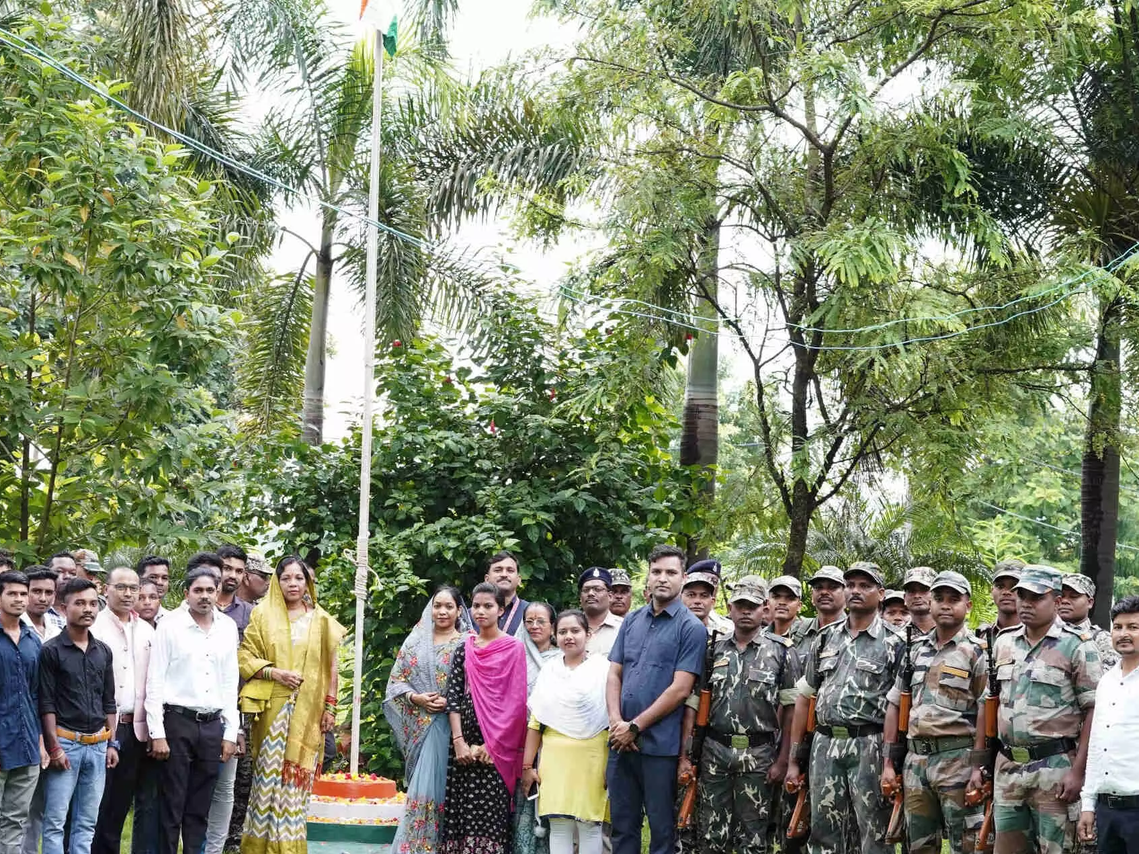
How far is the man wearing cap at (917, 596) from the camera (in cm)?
779.3
